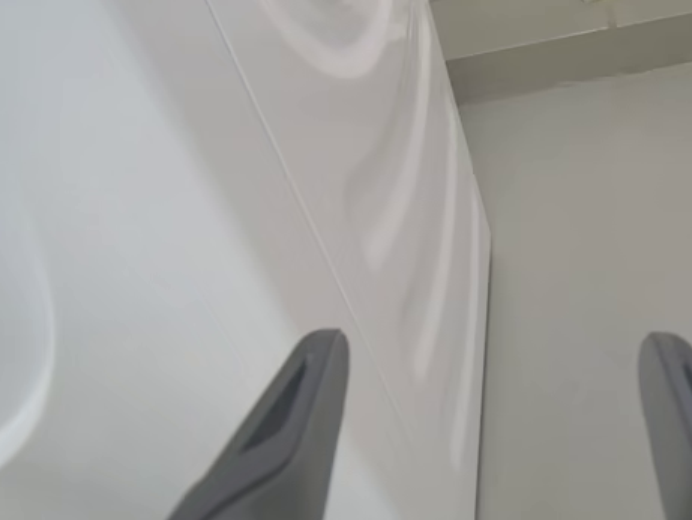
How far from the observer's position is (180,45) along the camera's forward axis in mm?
263

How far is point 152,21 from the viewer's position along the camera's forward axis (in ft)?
0.825

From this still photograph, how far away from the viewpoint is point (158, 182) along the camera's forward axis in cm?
27.2

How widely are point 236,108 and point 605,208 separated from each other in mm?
619

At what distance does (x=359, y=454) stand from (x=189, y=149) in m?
0.172

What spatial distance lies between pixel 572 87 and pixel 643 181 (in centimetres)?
27.8

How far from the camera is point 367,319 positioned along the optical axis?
1.282ft

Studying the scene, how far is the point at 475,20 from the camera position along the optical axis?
1161 mm

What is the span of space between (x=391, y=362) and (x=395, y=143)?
0.157 m

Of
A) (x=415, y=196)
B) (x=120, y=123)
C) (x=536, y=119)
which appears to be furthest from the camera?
(x=536, y=119)

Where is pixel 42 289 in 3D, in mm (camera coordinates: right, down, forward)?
(-121, 13, 321)

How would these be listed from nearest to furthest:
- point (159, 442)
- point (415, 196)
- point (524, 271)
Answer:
point (159, 442) → point (415, 196) → point (524, 271)

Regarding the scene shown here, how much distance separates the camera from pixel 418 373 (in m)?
0.466

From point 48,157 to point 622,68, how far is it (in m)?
0.928

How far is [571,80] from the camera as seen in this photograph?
3.452 ft

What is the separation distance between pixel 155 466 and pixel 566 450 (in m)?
0.342

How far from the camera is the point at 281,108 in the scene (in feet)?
1.072

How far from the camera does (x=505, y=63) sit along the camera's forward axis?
1.063 m

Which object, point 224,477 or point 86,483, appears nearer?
point 224,477

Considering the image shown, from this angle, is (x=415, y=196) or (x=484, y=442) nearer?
(x=415, y=196)

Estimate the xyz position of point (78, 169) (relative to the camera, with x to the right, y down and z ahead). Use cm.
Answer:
(-9.1, -3.1, 27.5)

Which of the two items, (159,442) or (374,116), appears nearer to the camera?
(159,442)

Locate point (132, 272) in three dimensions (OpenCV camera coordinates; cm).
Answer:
(-8.1, 0.5, 30.2)
